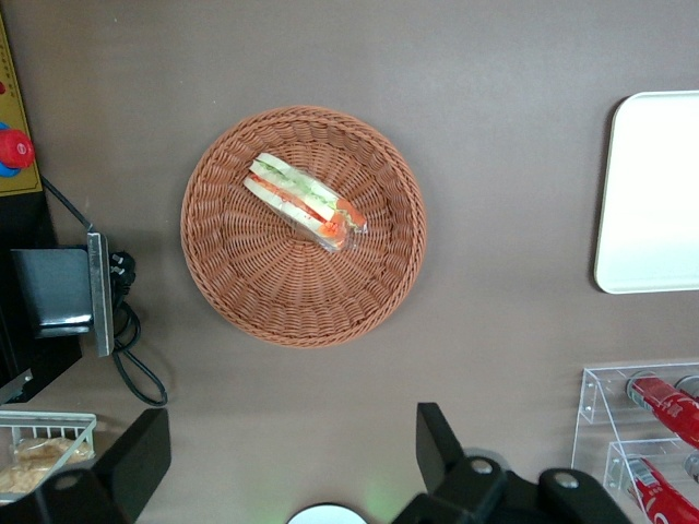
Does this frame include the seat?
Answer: no
Is the round reddish-brown woven wicker basket at (304, 226) left or right of the robot hand? Reply in plain English.
Answer: To grasp the round reddish-brown woven wicker basket at (304, 226), the jaws have to slide left.
